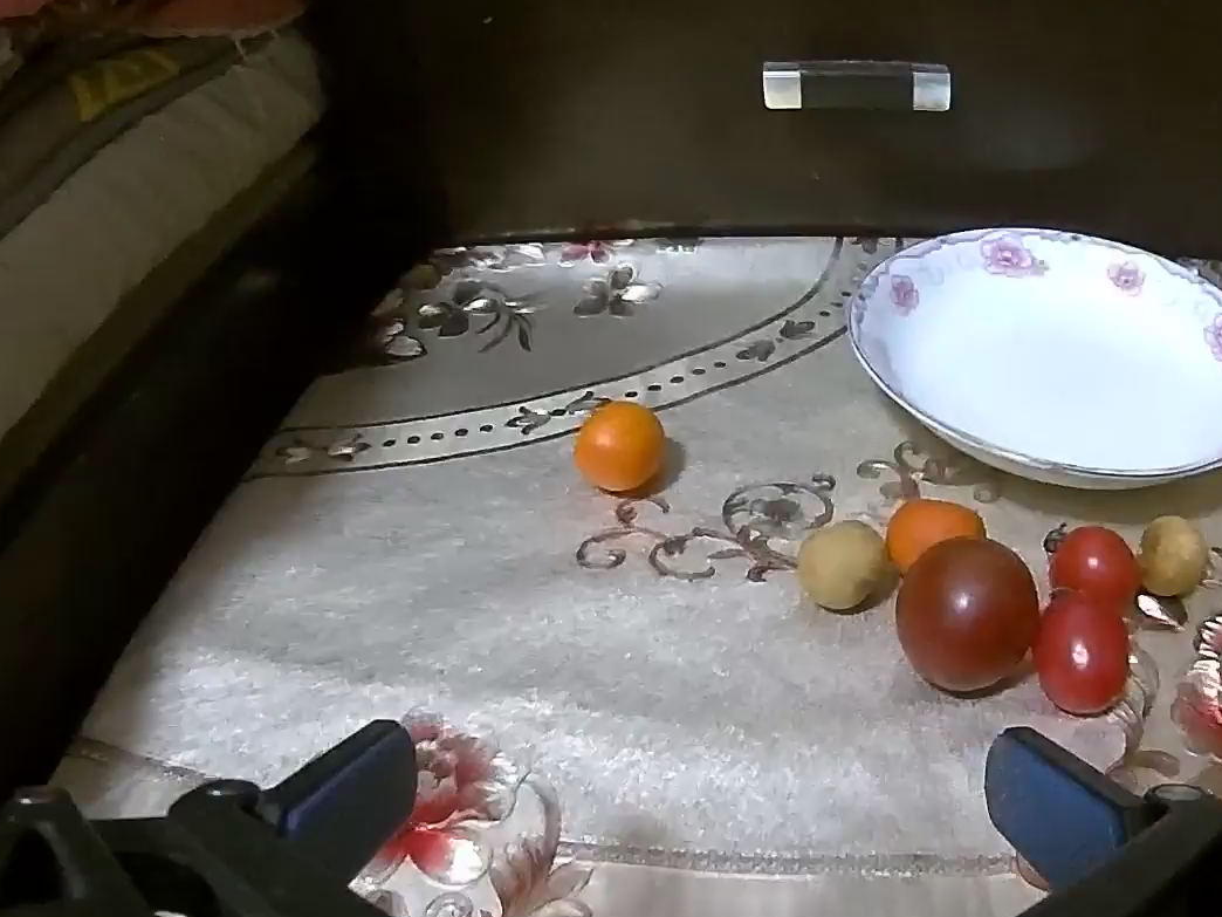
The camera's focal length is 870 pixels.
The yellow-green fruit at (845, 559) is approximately 27 mm in width.
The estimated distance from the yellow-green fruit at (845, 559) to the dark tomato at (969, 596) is 45 mm.
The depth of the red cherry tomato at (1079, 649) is 224 mm.
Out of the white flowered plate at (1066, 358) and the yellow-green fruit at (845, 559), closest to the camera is the yellow-green fruit.
